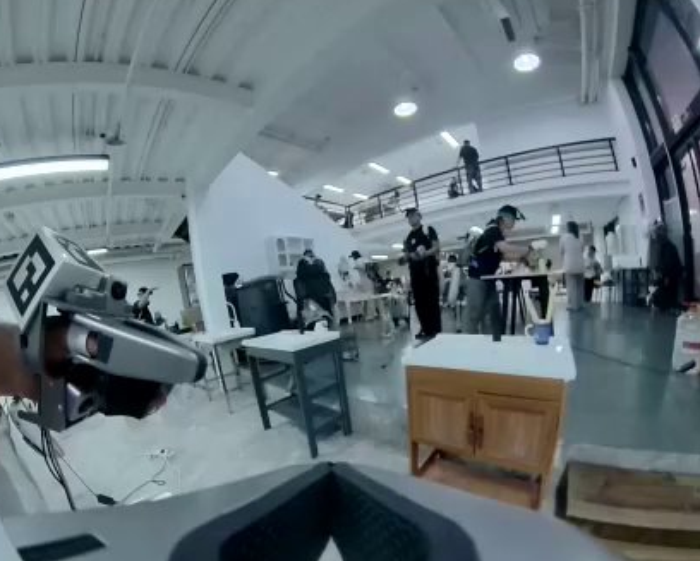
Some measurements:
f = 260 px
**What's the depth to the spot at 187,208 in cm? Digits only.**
314

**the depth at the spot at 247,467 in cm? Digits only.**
134

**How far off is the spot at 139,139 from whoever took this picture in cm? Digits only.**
212

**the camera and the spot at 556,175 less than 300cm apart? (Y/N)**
N

